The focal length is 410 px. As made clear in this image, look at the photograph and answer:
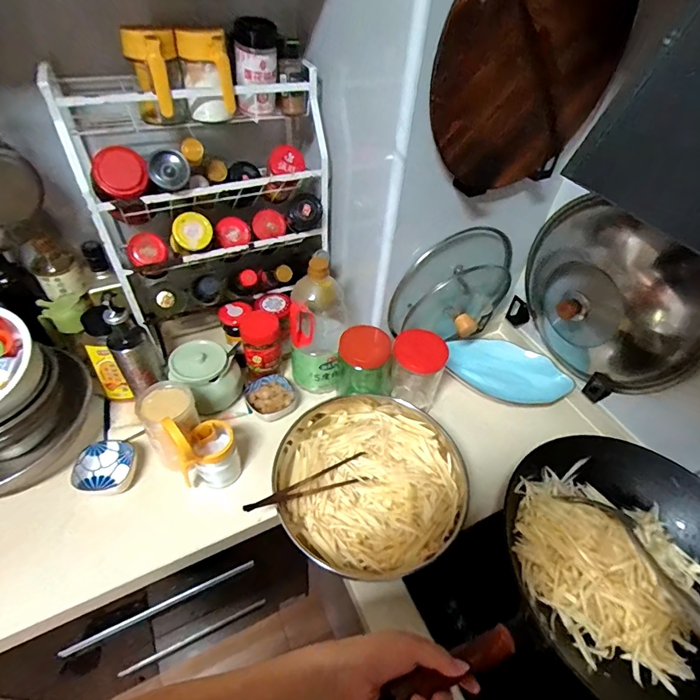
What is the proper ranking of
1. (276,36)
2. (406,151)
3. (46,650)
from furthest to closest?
(46,650)
(276,36)
(406,151)

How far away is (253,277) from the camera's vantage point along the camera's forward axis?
0.782 meters

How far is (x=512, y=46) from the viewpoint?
514 mm

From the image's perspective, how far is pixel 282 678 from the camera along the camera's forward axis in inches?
14.95

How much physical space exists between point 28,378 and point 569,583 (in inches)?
33.10

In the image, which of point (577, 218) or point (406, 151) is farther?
point (577, 218)

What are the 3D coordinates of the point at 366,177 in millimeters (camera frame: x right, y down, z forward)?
(31, -328, 787)

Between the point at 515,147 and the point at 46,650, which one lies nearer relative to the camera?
the point at 515,147

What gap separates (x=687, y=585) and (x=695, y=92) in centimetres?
70.6

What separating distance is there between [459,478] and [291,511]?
11.19 inches

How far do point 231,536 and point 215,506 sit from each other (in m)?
0.056

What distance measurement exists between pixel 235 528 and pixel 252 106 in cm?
68.9

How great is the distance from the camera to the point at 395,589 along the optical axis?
23.69 inches

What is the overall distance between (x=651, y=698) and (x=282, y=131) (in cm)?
105.8

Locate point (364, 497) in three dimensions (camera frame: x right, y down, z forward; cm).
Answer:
(2.4, 24.0, 67.5)

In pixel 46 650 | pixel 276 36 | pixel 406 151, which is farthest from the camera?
pixel 46 650

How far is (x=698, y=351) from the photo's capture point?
2.099 feet

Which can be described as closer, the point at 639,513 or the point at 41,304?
the point at 639,513

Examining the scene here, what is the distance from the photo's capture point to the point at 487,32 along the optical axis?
0.492 m

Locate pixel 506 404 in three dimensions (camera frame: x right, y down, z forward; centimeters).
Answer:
(33.8, 11.7, 89.5)

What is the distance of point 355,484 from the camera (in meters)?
0.683

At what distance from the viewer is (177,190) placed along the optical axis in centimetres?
65.7

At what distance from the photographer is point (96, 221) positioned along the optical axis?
0.633 meters
